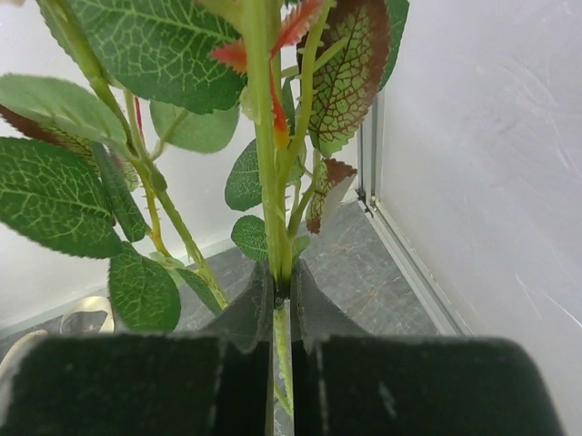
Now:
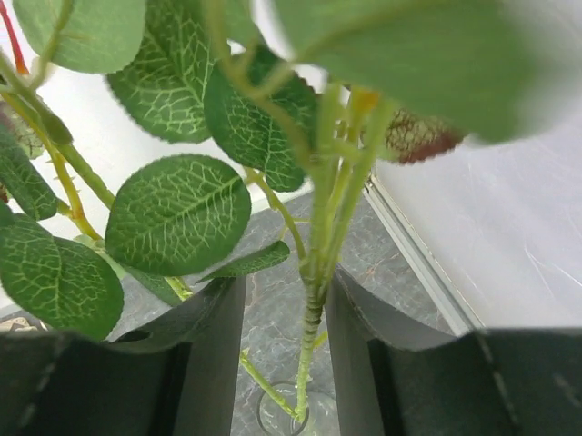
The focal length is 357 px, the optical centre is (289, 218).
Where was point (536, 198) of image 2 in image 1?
[524, 229]
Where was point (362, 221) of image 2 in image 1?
[366, 244]
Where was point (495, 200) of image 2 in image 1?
[488, 229]
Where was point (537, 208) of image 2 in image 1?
[525, 239]
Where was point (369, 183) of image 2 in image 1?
[373, 208]
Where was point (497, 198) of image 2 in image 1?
[490, 227]
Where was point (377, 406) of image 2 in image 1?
on the gripper
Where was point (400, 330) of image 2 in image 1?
on the gripper
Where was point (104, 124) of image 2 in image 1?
hidden
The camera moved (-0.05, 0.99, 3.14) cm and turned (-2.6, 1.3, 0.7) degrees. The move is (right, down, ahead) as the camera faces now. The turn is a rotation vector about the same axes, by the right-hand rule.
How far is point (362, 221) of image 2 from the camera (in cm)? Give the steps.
Same point in image 1: (366, 244)
Lens distortion: small
With the camera's turn undone = (366, 244) rotated by (2.6, -1.3, -0.7) degrees = (358, 227)
Disparity in y = 227 - 221 = 6 px, too small to triangulate
Estimated depth: about 54.1 cm
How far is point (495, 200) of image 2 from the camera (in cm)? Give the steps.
Same point in image 1: (488, 229)
Lens distortion: small
With the camera's turn undone = (488, 229) rotated by (2.6, -1.3, -0.7) degrees = (477, 210)
Disparity in x = 477 - 495 = -18 px
Pixels from centre = 477 - 289 = 188 px
Depth = (focal length * move right - pixels from centre * move ahead) / disparity = (357 * (-0.05) - 188 * 3.14) / (-18) = (-17.85 - 590.32) / (-18) = -608.17 / (-18) = 33.8 cm
